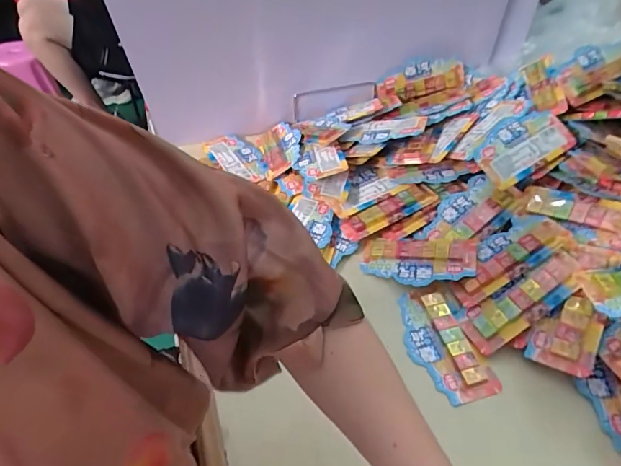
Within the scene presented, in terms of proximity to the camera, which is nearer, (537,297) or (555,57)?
(537,297)

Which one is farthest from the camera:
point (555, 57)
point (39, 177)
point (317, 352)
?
point (555, 57)

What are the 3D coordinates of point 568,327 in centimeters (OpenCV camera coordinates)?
(27.4, 10.1, 45.6)

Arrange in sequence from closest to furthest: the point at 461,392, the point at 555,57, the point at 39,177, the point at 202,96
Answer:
the point at 39,177
the point at 461,392
the point at 555,57
the point at 202,96

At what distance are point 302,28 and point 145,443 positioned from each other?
43.1 cm

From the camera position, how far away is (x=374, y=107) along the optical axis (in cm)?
70.2

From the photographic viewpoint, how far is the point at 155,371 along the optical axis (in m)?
0.264

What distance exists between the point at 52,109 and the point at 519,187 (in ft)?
1.768

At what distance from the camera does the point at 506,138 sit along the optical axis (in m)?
0.558

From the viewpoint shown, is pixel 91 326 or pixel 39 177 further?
pixel 91 326

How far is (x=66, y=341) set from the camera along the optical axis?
0.625 feet

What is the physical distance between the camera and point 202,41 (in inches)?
27.53

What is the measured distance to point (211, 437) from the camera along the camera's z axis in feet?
1.349

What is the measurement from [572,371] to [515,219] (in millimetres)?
197

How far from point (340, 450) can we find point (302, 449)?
0.135ft

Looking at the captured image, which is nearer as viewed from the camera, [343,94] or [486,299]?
[486,299]

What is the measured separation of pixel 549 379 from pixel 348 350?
0.323m

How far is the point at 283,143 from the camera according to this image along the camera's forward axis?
2.375 feet

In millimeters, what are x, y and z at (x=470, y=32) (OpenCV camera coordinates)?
(242, -305, 650)

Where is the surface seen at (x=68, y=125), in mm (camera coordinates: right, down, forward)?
(-108, -48, 192)

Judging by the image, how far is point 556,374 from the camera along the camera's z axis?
462 mm

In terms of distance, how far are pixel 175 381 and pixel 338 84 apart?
56.5cm

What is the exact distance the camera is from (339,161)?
62.0 centimetres
